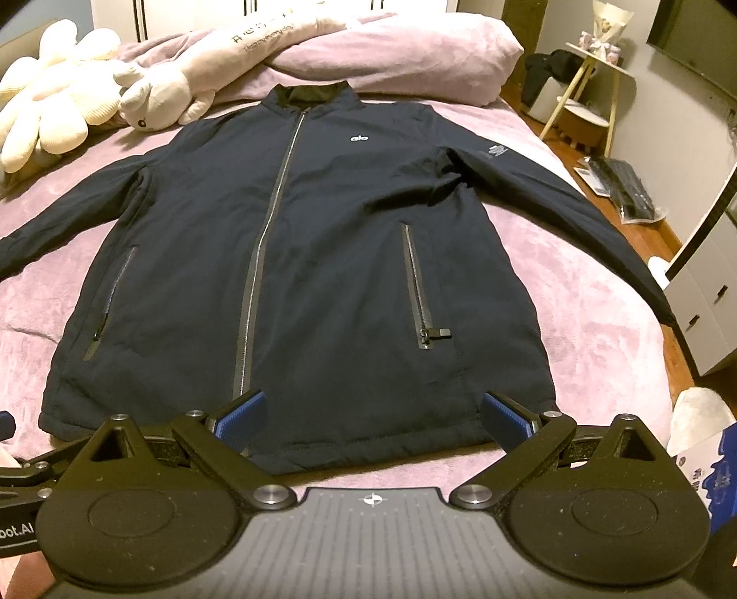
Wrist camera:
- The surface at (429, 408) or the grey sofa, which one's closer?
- grey sofa not found
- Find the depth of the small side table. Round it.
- 1.50 m
